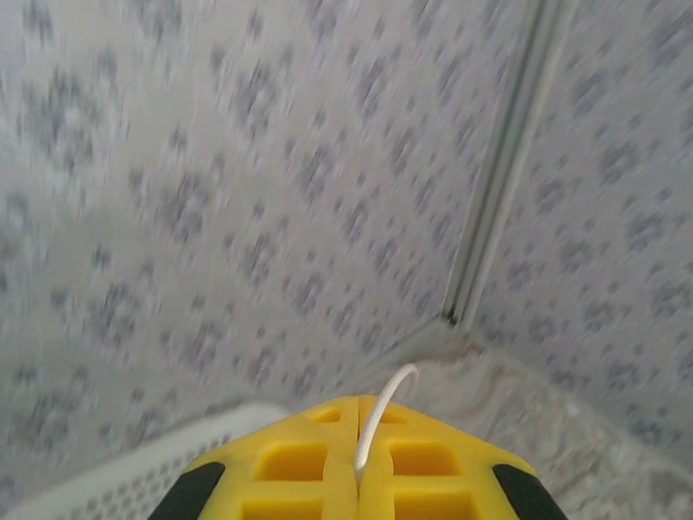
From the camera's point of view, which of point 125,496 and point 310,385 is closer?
point 125,496

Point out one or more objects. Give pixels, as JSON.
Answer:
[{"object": "thin white cable", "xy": [376, 415]}]

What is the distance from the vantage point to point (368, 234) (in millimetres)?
459

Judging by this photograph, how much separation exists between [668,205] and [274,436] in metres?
0.54

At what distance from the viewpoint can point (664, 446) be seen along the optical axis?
553 millimetres

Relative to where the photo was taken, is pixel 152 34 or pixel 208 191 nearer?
pixel 152 34

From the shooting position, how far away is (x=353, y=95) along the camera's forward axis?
1.152ft

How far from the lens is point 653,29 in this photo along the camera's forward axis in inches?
16.77

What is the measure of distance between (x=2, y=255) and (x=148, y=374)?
14.4cm

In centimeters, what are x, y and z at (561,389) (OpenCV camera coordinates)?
(31.6, 19.4, 63.6)

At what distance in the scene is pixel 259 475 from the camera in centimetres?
6.4

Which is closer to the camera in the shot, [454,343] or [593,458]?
[593,458]

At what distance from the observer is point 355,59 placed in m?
0.34

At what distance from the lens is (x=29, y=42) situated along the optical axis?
194 millimetres

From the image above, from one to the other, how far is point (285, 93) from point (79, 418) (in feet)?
0.91

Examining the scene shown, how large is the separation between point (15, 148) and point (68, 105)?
33mm

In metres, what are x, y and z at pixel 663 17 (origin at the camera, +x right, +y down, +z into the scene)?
(0.310, -0.241, 0.418)

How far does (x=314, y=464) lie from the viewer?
0.07 m
